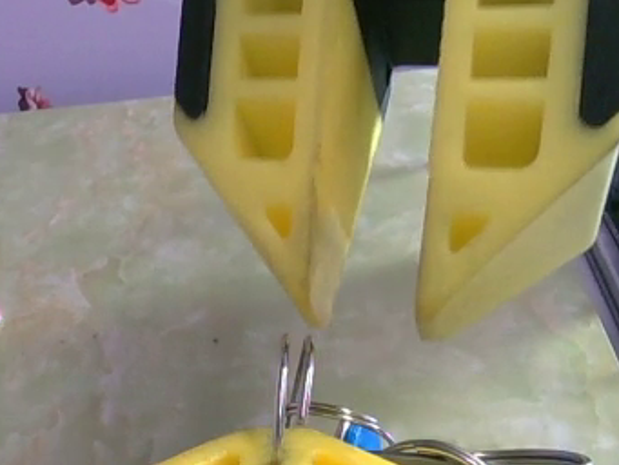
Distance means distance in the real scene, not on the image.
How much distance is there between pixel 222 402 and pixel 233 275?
0.100 m

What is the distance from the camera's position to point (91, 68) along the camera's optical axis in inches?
28.25

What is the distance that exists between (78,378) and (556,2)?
332 mm

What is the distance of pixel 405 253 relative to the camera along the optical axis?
1.412ft

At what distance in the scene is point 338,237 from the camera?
12.7cm

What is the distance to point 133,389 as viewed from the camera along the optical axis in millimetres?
361

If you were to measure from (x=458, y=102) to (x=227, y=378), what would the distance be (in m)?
0.280

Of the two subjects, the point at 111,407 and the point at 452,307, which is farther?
the point at 111,407

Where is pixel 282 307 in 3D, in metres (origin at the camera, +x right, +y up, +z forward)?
(-0.016, -0.042, 0.402)

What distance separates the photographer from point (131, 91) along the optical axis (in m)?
0.730

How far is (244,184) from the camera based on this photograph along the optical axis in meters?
0.114

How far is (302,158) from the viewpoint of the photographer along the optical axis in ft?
0.367

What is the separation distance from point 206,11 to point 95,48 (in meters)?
0.637

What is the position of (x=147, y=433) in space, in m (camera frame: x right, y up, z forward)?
(-0.077, -0.095, 0.338)

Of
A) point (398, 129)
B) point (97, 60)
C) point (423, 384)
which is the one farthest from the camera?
point (97, 60)

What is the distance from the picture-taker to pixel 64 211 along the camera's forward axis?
518 mm

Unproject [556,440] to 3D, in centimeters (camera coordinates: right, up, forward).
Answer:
(10.4, -8.8, 31.1)

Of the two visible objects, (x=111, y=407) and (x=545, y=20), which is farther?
(x=111, y=407)

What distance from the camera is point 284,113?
116mm

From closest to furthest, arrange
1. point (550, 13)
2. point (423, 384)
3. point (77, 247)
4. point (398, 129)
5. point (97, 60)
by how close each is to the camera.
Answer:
point (550, 13)
point (423, 384)
point (77, 247)
point (398, 129)
point (97, 60)

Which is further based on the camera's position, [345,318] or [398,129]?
[398,129]

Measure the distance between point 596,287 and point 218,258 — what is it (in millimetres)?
217

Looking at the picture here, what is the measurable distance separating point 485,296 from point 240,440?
0.044m
